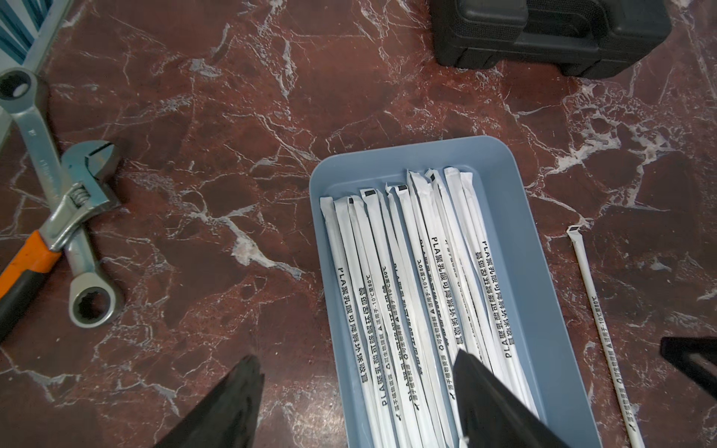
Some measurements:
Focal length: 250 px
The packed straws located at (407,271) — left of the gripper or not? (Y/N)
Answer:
N
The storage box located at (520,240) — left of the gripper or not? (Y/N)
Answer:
N
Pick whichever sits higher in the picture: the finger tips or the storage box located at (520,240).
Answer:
the storage box located at (520,240)
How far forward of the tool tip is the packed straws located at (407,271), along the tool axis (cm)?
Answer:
12.1cm
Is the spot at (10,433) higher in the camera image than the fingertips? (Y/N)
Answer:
N
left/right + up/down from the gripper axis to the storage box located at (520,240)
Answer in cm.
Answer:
right 14.8cm / down 2.9cm
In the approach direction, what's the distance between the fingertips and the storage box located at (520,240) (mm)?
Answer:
135mm
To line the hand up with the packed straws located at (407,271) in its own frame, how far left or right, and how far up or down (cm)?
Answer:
right 4.5cm / down 5.1cm
